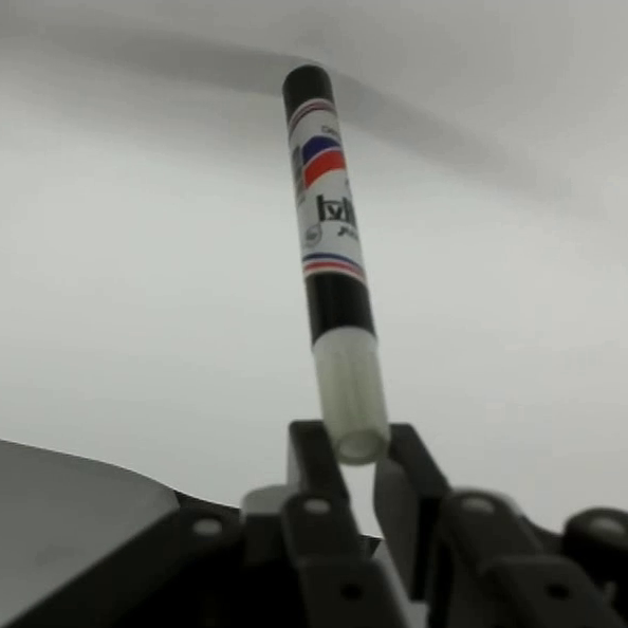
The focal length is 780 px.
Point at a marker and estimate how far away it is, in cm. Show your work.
Pixel: (328, 225)
Opposite edges: (302, 269), (362, 260)
Span in the image = √((362 − 302)² + (269 − 260)²) = 61 px
Physical span ≈ 1.4 cm
Distance from the camera = focal length × physical span ÷ span in the image = 780 × 1.4 ÷ 61 = 17.9 cm
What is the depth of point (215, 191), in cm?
30.0
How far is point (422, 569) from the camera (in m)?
0.140
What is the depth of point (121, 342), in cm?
39.9
